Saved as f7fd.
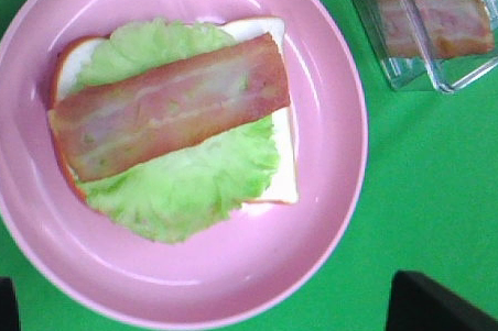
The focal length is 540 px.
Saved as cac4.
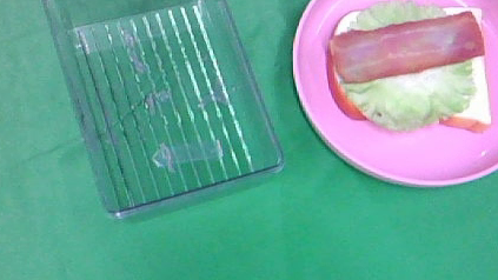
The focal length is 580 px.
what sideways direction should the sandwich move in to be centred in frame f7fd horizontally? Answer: right
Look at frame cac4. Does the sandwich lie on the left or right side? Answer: right
